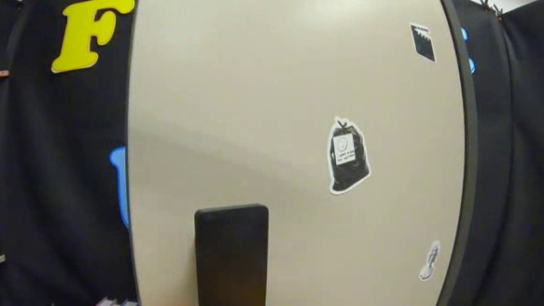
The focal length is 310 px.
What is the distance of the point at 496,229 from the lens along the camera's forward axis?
87.8 centimetres

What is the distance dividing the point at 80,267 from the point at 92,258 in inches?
2.37

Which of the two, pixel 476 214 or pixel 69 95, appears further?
pixel 476 214

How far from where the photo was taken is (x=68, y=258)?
70.3 cm

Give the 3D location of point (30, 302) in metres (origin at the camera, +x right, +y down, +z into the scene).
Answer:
(-0.796, 0.553, 0.655)

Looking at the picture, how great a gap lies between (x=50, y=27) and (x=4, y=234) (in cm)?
82.7

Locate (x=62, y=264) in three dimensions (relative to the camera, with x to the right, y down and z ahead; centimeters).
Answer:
(-62.4, 37.0, 69.8)

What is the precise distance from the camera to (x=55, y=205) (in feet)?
2.342

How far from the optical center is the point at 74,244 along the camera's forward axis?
71.0 centimetres

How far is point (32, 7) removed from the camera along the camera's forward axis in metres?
0.768

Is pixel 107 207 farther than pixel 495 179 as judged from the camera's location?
No

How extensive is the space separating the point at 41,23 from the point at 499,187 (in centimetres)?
177.1

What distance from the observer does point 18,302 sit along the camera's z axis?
0.638 meters

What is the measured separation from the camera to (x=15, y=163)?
2.339 feet

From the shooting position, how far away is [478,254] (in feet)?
2.884

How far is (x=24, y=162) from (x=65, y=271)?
1.350ft
